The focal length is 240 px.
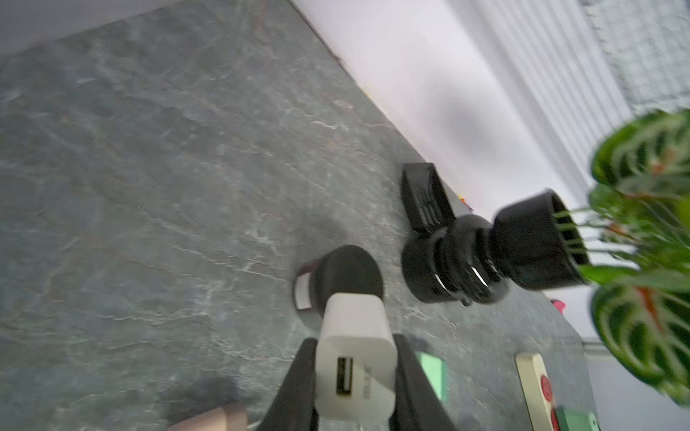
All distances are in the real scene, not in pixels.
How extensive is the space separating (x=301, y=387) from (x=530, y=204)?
266 mm

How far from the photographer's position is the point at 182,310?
0.184 metres

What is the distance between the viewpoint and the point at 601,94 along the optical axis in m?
0.365

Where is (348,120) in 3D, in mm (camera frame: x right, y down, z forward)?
(2, -135, 381)

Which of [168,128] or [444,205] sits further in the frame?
[444,205]

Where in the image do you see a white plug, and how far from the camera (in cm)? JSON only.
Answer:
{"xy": [354, 372], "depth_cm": 7.2}

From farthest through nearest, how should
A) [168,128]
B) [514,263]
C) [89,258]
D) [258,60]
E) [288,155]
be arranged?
[258,60] → [288,155] → [514,263] → [168,128] → [89,258]

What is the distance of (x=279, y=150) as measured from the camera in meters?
0.286

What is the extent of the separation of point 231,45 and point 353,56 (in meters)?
0.216

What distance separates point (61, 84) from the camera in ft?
0.611

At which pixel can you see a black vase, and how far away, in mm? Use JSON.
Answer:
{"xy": [486, 256], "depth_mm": 269}

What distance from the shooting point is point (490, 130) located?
444mm

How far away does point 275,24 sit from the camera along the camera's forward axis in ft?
1.159

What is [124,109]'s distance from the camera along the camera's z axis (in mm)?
205

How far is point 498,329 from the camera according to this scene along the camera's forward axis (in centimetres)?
44.1

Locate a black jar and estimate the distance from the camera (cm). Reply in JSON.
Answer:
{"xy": [346, 275], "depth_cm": 21.2}

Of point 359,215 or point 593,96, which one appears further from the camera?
point 593,96

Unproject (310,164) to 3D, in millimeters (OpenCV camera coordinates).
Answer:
(-47, -57, 306)

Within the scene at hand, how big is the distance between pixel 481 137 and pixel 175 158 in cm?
47.9

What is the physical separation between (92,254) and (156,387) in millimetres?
96
